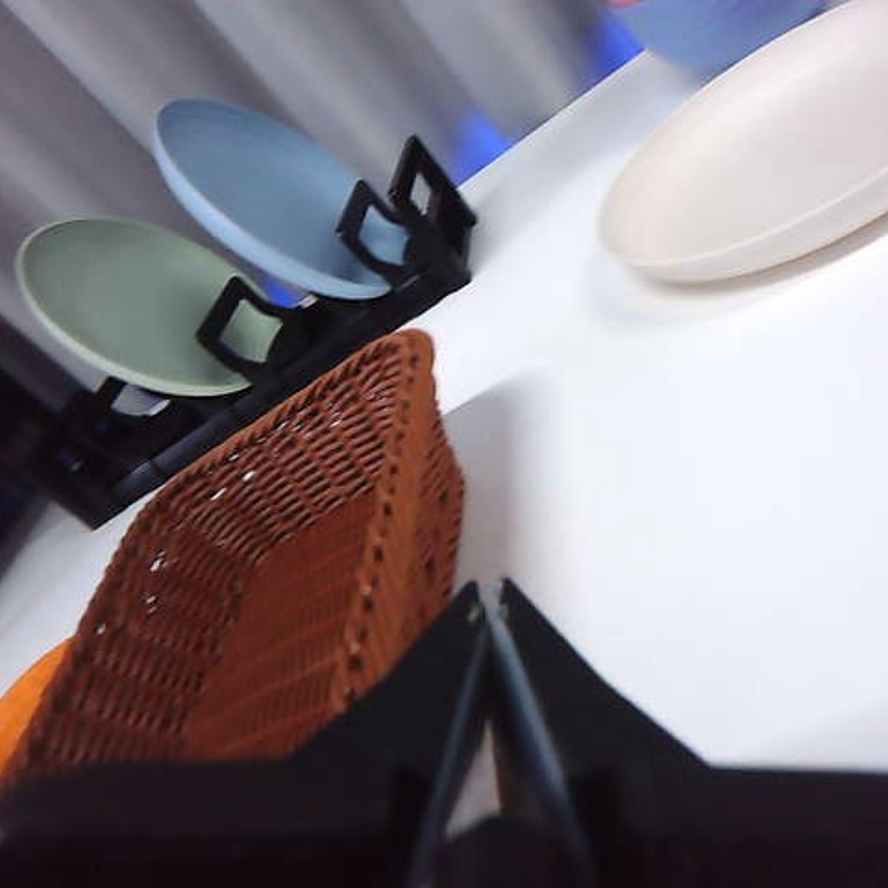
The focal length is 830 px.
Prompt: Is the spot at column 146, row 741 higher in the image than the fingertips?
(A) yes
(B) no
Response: B

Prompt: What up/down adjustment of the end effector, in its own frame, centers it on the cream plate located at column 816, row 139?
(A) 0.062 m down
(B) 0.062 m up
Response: B

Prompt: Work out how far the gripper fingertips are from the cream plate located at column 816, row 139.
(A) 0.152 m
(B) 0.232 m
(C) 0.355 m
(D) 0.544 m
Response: C

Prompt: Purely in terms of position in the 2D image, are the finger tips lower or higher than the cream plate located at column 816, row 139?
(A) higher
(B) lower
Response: B

